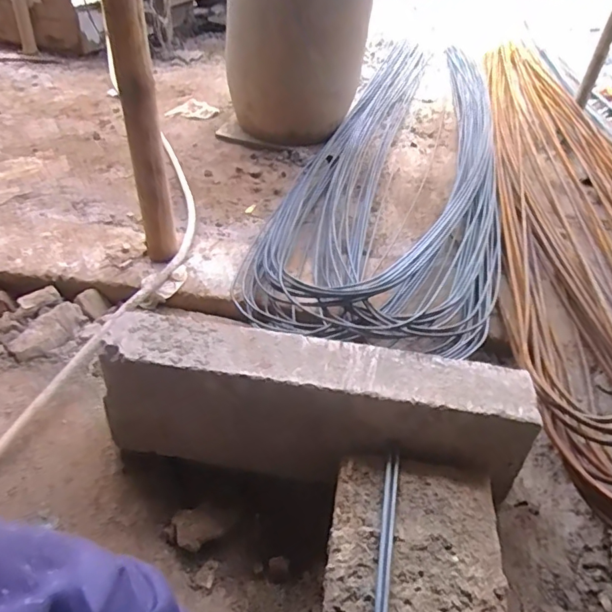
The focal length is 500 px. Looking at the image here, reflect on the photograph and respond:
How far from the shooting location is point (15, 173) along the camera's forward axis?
1.494 metres

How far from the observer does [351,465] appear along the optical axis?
65.3 centimetres

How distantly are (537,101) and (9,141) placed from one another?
2125 mm

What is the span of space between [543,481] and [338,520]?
386 mm

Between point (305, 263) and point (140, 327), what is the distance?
0.506 m

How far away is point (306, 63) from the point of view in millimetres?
1590

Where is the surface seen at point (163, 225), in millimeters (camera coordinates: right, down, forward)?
(-307, -174, 1070)

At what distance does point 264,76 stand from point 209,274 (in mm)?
847

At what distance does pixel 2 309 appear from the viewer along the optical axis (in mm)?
1058

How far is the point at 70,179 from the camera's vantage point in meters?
1.487

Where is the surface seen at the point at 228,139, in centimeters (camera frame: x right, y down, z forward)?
(-27.8, -59.6, 178.7)

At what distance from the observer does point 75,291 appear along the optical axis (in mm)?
1073

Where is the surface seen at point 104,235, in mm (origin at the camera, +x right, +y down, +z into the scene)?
(-493, -172, 1219)

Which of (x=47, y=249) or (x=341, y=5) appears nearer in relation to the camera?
(x=47, y=249)

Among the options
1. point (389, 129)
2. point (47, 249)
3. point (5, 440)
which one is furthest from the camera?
point (389, 129)

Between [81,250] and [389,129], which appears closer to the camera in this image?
[81,250]

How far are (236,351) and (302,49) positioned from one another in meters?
1.217

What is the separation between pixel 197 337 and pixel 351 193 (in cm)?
89.6

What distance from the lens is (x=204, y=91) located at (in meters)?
2.100

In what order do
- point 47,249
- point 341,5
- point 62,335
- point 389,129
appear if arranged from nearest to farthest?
1. point 62,335
2. point 47,249
3. point 341,5
4. point 389,129

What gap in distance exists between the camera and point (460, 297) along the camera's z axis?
96.7cm

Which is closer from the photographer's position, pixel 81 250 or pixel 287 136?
pixel 81 250

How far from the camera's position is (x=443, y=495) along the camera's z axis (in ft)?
2.071
